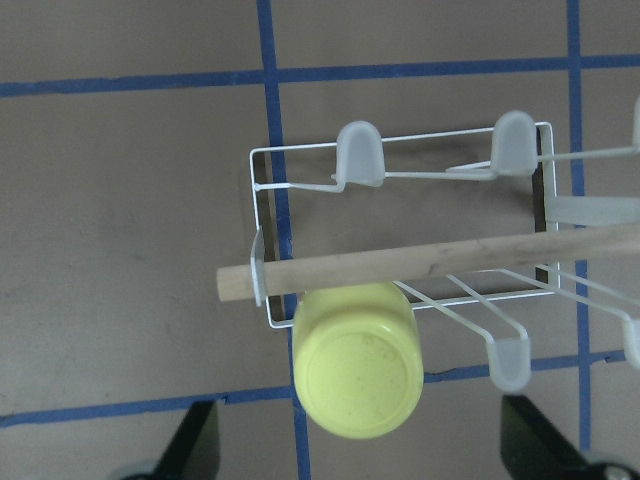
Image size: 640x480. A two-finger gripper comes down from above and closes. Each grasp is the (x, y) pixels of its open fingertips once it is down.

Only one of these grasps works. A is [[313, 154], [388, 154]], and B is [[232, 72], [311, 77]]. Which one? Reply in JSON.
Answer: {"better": "A", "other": "misses"}

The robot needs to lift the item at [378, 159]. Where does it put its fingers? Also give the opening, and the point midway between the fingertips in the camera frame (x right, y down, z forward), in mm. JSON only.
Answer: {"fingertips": [[304, 162], [395, 157]], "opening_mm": 43, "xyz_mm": [13, -38, 219]}

